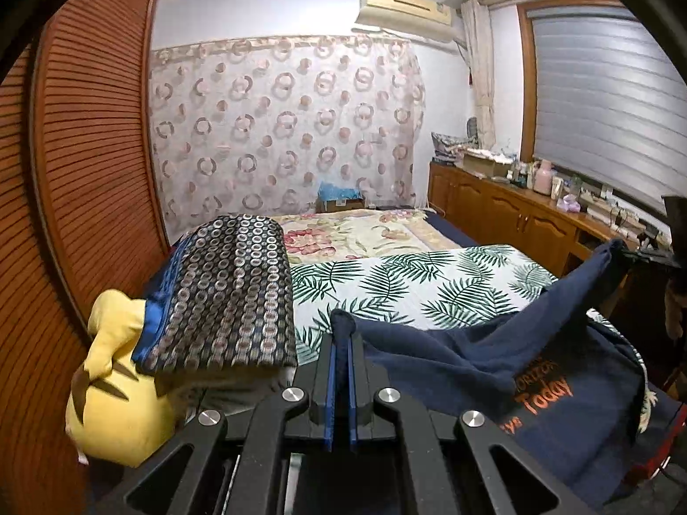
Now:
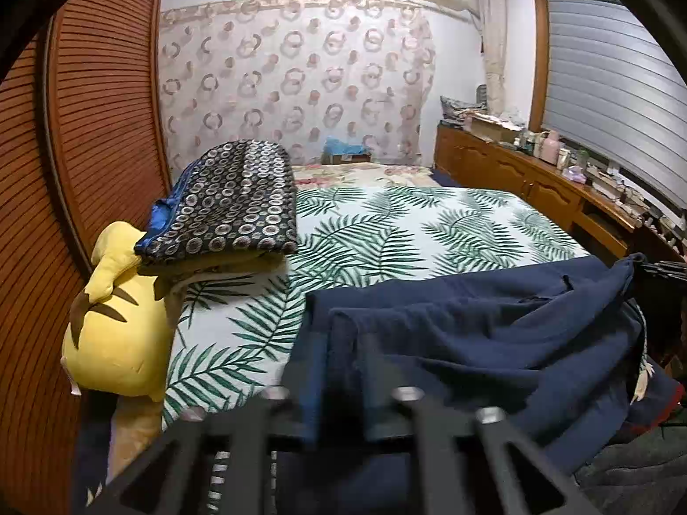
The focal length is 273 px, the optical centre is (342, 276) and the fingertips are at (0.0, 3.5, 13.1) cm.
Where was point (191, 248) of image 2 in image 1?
[189, 367]
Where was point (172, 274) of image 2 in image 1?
[171, 379]
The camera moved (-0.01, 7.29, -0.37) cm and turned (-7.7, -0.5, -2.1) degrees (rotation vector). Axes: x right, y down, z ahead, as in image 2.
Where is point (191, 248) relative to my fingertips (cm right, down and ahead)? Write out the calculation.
In image 1: (189, 367)
Lens distortion: too large to triangulate
Depth ≈ 22.2 cm
Right of the camera ≈ -13.9 cm
Down from the camera ≈ -2.5 cm
From the fingertips = (right, down, depth) - fingertips = (-13.9, -2.5, 22.2) - (0.0, 3.5, 13.1) = (-13.9, -6.0, 9.1) cm
Would closing now pinch that exact spot? no
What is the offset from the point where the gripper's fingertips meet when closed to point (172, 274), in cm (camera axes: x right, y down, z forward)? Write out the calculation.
In image 1: (171, 379)
Lens distortion: too large to triangulate
Depth ≈ 24.8 cm
Right of the camera ≈ -18.1 cm
Down from the camera ≈ -0.2 cm
From the fingertips = (right, down, depth) - fingertips = (-18.1, -0.2, 24.8) - (0.0, 3.5, 13.1) = (-18.1, -3.7, 11.7) cm
Would closing now pinch that exact spot? no
